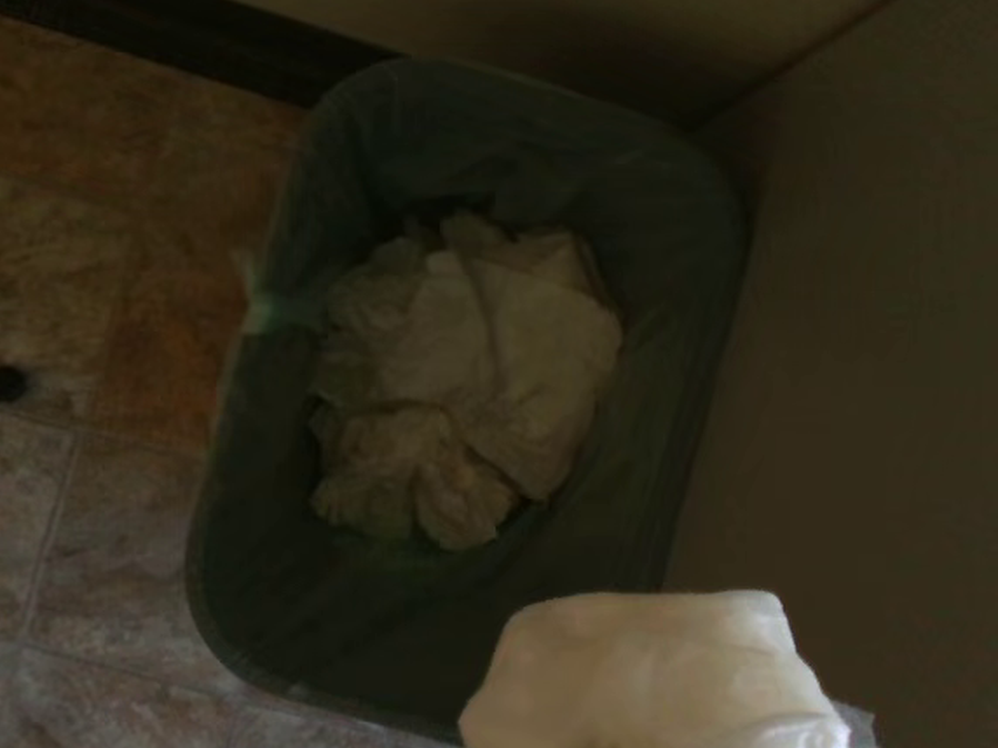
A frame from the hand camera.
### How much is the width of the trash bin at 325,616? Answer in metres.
For the trash bin at 325,616, the width is 0.271 metres.

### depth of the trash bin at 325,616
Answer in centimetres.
The distance between the lens and the trash bin at 325,616 is 66.8 centimetres.

